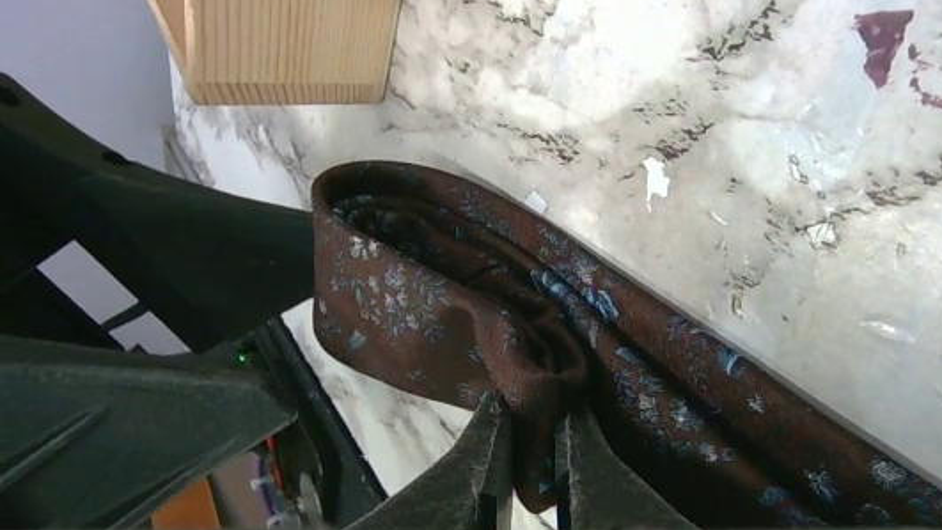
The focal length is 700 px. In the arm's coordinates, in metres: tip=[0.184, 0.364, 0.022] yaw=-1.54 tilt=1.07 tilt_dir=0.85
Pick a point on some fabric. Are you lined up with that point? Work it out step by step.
Fabric: at (455, 295)
Spot straight below the gripper: (586, 397)
Error right in the image ~ -0.006 m
Error up in the image ~ 0.025 m
Image right, in the arm's axes = (cos(yaw), sin(yaw)) = (cos(-1.54), sin(-1.54)) = (0.031, -1.000)
Image up, in the arm's axes = (-sin(yaw), cos(yaw)) = (1.000, 0.031)
Move = error right * image right + error up * image up = -0.006 * (0.031, -1.000) + 0.025 * (1.000, 0.031) = (0.025, 0.007) m
Target = tip + move = (0.184, 0.364) + (0.025, 0.007) = (0.209, 0.371) m
Length of the move = sqrt(0.025**2 + 0.007**2) = 0.026 m
Lined up (within 0.02 m)? 0.026 >= 0.02, so no
